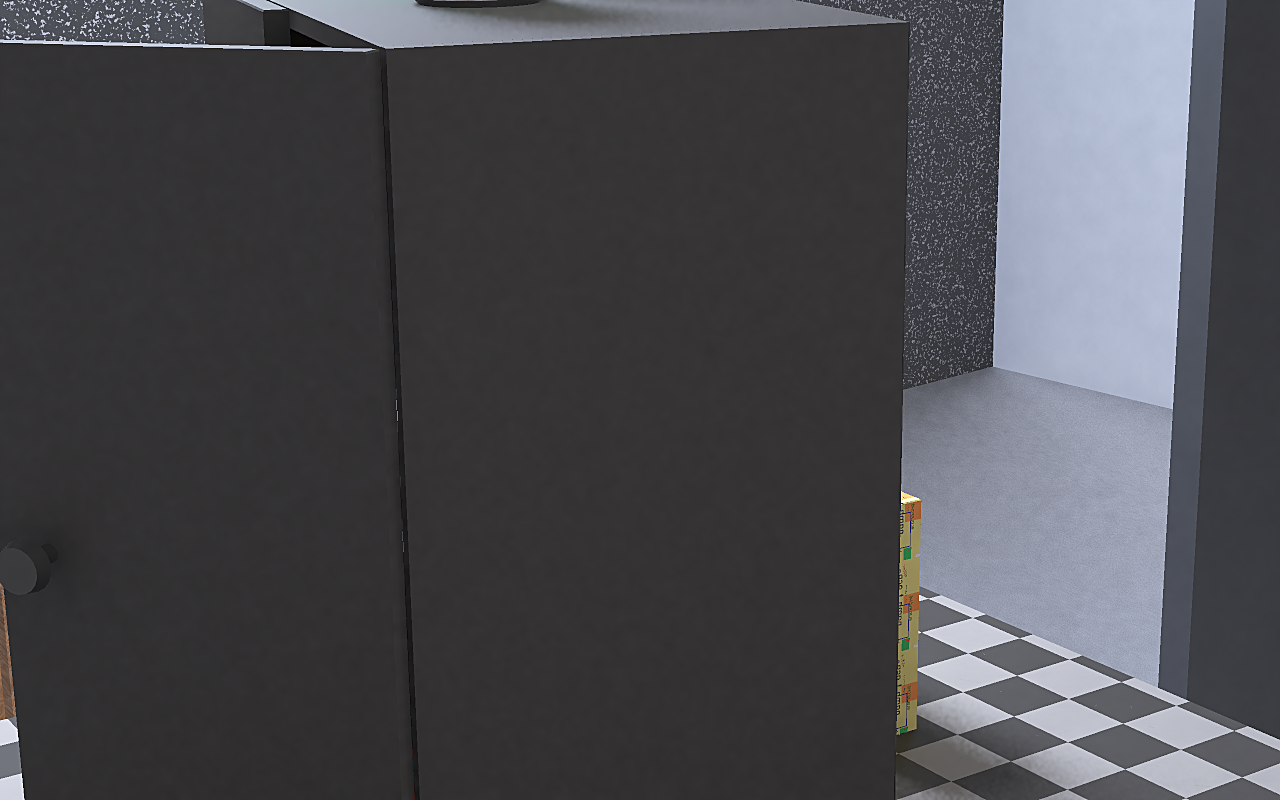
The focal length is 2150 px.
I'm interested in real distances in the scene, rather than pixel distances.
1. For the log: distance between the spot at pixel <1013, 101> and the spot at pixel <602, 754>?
roughly 382.3 centimetres
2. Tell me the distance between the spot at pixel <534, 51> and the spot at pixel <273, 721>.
roughly 34.8 centimetres
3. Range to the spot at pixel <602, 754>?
roughly 106.9 centimetres
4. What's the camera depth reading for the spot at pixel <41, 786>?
roughly 110.4 centimetres
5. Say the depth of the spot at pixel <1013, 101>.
roughly 470.7 centimetres
